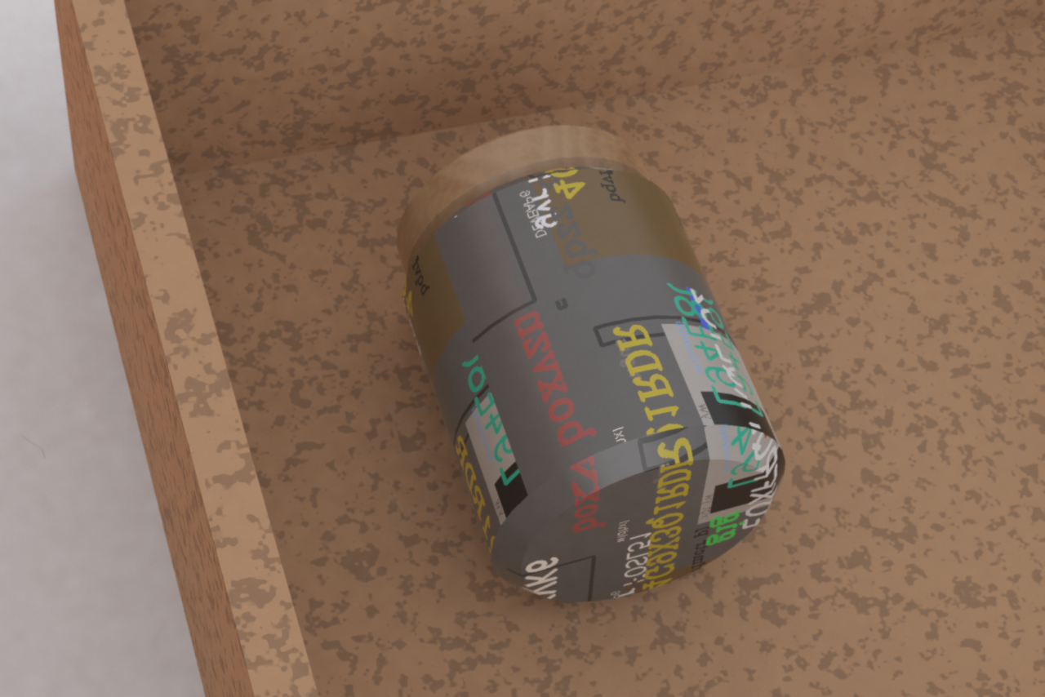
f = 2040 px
* **the spot at (x=300, y=45) distance from the spot at (x=835, y=582) (centimetres):** 21.4
* **the spot at (x=392, y=284) distance from the jar at (x=582, y=366) (centimetres):** 11.9
* **the spot at (x=443, y=445) distance from the spot at (x=959, y=531) (centimetres):** 14.7
* **the spot at (x=1002, y=144) distance from the spot at (x=313, y=42) (centimetres):** 22.7
* **range to the jar at (x=582, y=366) (centimetres):** 49.9
* **greater camera distance (the spot at (x=835, y=582), the spot at (x=1002, y=144)):** spot at (x=1002, y=144)
* **the spot at (x=959, y=531) depth estimate (centimetres):** 57.4
